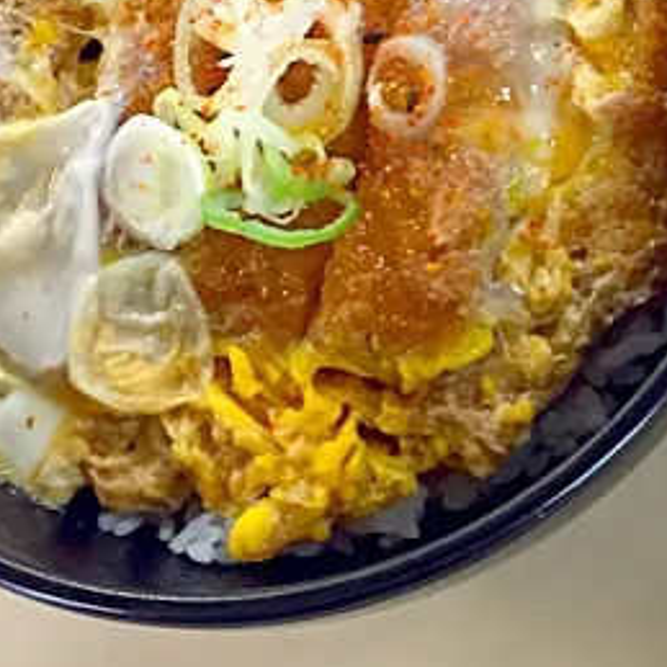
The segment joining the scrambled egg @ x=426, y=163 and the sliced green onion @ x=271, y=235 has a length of 2.4 cm.
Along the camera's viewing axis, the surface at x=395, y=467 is 35.7 cm out.
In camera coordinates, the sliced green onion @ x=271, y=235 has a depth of 35.7 cm.
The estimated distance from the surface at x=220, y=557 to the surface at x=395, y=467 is 2.9 cm.
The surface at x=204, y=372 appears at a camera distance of 36.0 cm.
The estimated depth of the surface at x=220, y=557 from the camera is 36.0 cm.
